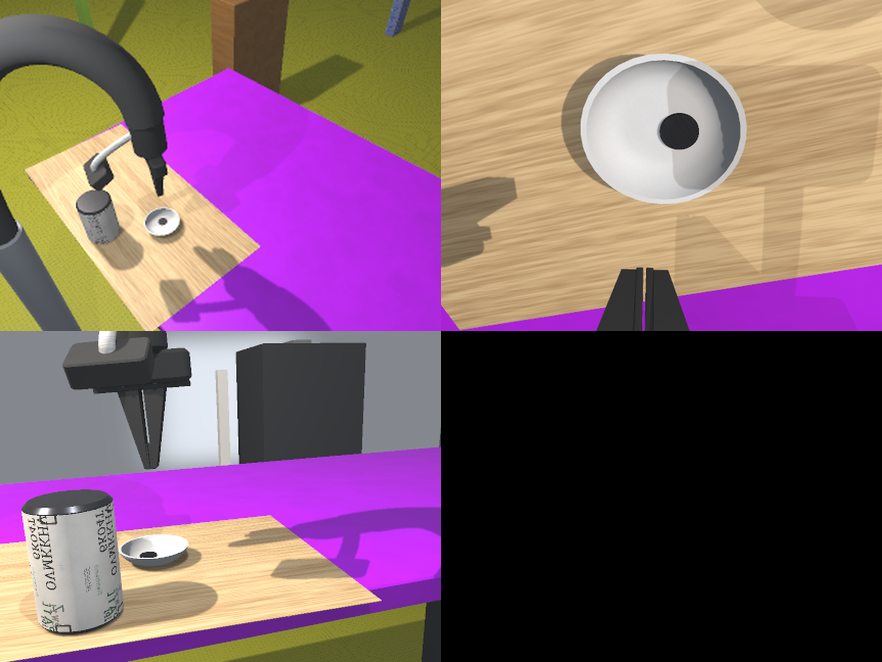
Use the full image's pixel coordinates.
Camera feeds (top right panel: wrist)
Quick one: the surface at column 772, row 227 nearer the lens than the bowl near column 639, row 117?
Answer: nope
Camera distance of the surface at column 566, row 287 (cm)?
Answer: 29.3 centimetres
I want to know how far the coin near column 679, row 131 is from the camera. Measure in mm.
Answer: 223 millimetres
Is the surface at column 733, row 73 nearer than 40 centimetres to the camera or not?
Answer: yep
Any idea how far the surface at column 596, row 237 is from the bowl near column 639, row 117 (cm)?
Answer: 9.0 centimetres
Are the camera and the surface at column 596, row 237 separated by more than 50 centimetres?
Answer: nope
